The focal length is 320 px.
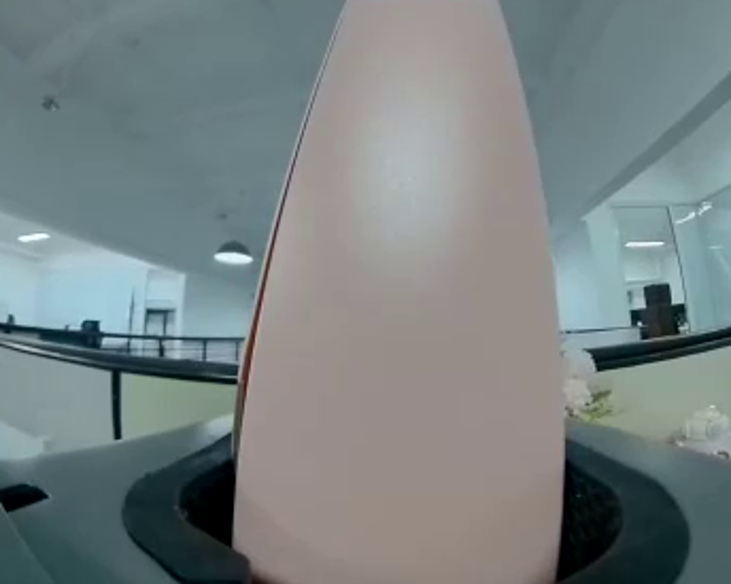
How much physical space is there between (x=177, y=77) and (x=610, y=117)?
4.010m

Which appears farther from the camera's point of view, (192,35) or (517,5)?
(192,35)

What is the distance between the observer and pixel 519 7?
5.992ft

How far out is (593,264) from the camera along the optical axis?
9.351 feet

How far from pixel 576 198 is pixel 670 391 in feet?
9.236

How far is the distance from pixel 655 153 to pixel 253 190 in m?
4.746

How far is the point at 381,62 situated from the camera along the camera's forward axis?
0.091m

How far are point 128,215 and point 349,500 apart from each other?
224.24 inches

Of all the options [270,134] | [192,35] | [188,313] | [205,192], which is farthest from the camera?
[188,313]

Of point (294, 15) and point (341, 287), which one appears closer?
point (341, 287)

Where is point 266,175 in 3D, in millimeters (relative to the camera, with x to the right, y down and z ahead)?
(-1393, -1592, 4180)

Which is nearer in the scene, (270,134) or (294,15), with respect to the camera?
(294,15)

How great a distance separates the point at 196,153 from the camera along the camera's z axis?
3.692 m

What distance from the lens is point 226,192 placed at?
449.6cm

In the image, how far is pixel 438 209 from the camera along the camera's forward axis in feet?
0.249

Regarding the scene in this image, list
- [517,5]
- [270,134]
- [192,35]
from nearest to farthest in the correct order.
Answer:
[517,5] → [192,35] → [270,134]

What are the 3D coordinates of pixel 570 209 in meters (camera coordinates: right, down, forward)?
(2.060, -0.804, 2.763)

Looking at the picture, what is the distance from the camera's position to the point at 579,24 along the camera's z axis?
179.9 centimetres

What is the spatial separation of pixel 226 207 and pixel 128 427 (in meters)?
4.793

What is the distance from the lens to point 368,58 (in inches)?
3.61

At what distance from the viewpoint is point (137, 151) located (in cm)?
355.6

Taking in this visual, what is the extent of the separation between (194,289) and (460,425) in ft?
20.205

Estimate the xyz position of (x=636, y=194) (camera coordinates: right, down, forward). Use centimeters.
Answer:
(298.2, -102.0, 270.7)
